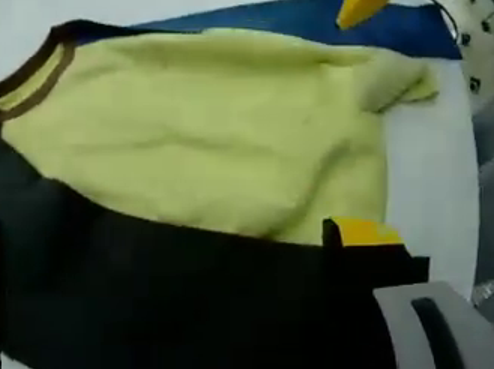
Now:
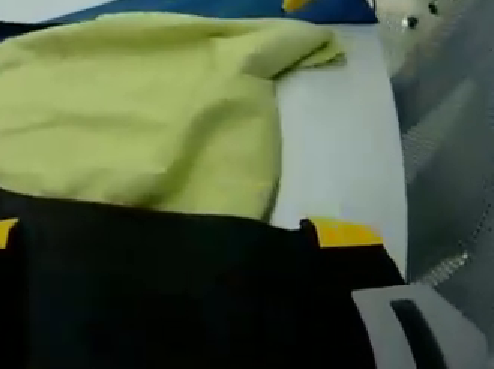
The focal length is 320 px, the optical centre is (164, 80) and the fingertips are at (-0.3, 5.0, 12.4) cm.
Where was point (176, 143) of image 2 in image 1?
[305, 178]
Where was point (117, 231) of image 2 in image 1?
[236, 259]
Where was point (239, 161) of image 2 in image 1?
[357, 198]
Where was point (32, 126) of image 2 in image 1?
[137, 142]
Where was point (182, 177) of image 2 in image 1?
[302, 211]
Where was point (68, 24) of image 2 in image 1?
[169, 33]
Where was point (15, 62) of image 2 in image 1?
[109, 67]
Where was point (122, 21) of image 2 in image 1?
[233, 39]
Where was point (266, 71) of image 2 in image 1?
[374, 105]
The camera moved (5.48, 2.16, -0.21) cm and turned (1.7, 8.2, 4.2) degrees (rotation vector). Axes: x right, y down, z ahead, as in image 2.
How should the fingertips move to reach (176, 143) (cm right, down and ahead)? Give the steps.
In image 1: (305, 178)
Lens distortion: too large to triangulate
Depth by eye ≈ 18.1 cm
Right of the camera = (x - centre x) · depth / focal length = (176 - 164) · 18.1 / 320 = 0.7 cm
Down from the camera = (y - centre y) · depth / focal length = (143 - 80) · 18.1 / 320 = 3.6 cm
From the fingertips = (right, down, depth) - fingertips = (0.7, 3.6, 18.1) - (-0.3, 5.0, 12.4) = (1.0, -1.4, 5.7) cm
Between the fingers? no
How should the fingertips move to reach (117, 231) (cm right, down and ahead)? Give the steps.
In image 1: (236, 259)
Lens distortion: too large to triangulate
Depth by eye ≈ 15.6 cm
Right of the camera ≈ -2.5 cm
Down from the camera ≈ 8.1 cm
From the fingertips = (right, down, depth) - fingertips = (-2.5, 8.1, 15.6) - (-0.3, 5.0, 12.4) = (-2.2, 3.1, 3.2) cm
Between the fingers? no
